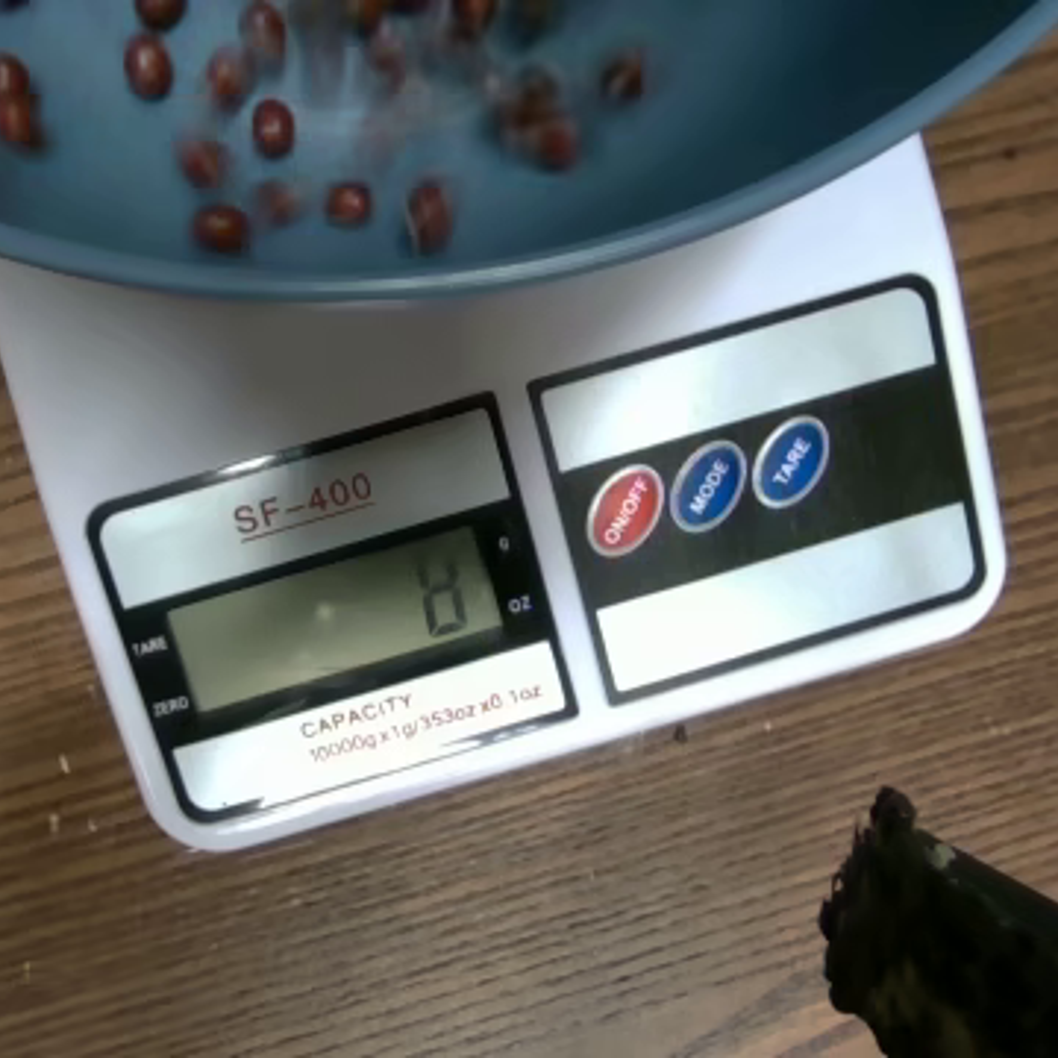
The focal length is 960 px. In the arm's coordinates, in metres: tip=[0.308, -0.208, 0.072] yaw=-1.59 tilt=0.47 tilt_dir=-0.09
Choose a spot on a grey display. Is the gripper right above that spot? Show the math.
Grey display: pixel (283, 633)
Where the gripper would land: (391, 738)
Gap right in the picture ≈ -0.017 m
Gap up in the picture ≈ 0.018 m
Picture right, in the arm's axes = (cos(yaw), sin(yaw)) = (cos(-1.59), sin(-1.59)) = (-0.019, -1.000)
Picture up, in the arm's axes = (-sin(yaw), cos(yaw)) = (1.000, -0.019)
Move = gap right × picture right + gap up × picture up = -0.017 × (-0.019, -1.000) + 0.018 × (1.000, -0.019) = (0.018, 0.017) m
Goal = tip + move = (0.308, -0.208) + (0.018, 0.017) = (0.326, -0.191) m
Distance to move = √(0.018² + 0.017²) = 0.025 m
Lined up (within 0.02 m)? 0.025 ≥ 0.02, so no
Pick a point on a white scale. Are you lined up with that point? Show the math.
White scale: pixel (495, 527)
Where the gripper would land: (391, 738)
Gap right in the picture ≈ 0.016 m
Gap up in the picture ≈ 0.035 m
Picture right, in the arm's axes = (cos(yaw), sin(yaw)) = (cos(-1.59), sin(-1.59)) = (-0.019, -1.000)
Picture up, in the arm's axes = (-sin(yaw), cos(yaw)) = (1.000, -0.019)
Move = gap right × picture right + gap up × picture up = 0.016 × (-0.019, -1.000) + 0.035 × (1.000, -0.019) = (0.035, -0.017) m
Goal = tip + move = (0.308, -0.208) + (0.035, -0.017) = (0.343, -0.225) m
Distance to move = √(0.035² + (-0.017)²) = 0.039 m
Lined up (within 0.02 m)? 0.039 ≥ 0.02, so no
